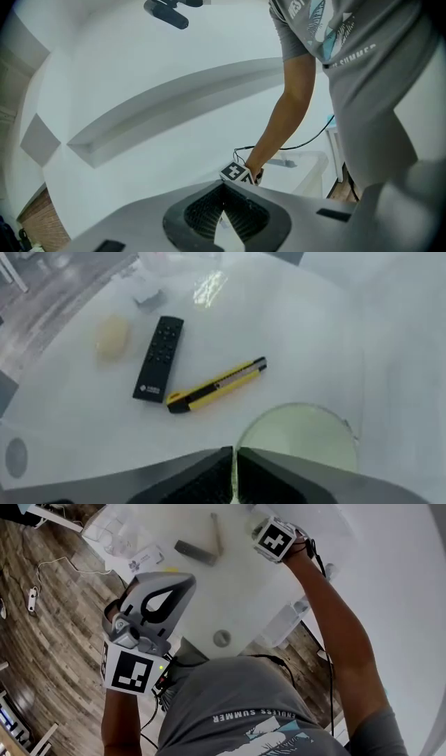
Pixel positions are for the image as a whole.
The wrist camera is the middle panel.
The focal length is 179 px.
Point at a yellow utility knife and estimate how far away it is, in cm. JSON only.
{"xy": [215, 384], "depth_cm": 25.5}
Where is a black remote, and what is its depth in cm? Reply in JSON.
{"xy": [158, 358], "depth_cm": 26.1}
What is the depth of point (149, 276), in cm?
32.2
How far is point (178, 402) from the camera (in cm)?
23.7
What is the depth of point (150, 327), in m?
0.31
